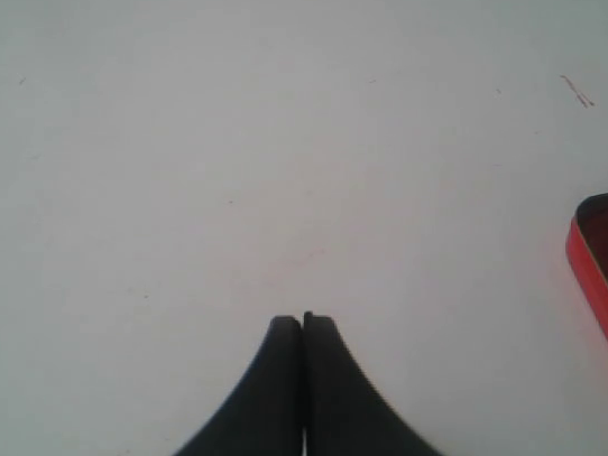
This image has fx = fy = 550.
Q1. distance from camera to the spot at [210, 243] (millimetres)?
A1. roughly 325 millimetres

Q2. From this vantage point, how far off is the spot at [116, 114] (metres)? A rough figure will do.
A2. roughly 0.42 metres

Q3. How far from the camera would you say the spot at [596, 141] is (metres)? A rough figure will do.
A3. roughly 0.37 metres

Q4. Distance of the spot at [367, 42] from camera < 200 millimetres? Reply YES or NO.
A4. NO

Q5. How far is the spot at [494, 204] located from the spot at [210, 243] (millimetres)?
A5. roughly 173 millimetres

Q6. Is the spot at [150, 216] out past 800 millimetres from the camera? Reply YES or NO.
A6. NO

